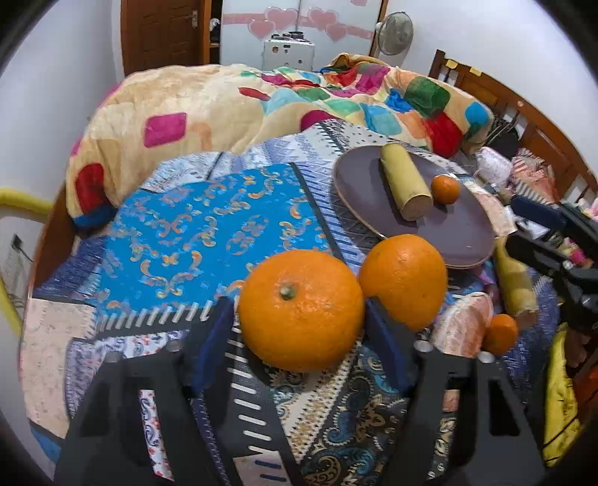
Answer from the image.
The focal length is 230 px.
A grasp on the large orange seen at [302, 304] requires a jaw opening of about 0.061 m.
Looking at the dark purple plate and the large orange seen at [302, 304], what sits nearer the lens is the large orange.
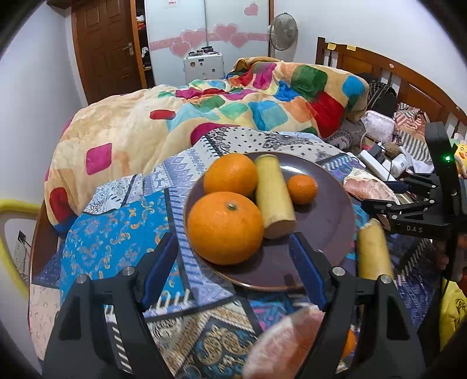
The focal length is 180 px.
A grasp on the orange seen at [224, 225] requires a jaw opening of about 0.062 m.
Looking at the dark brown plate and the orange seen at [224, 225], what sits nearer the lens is the orange.
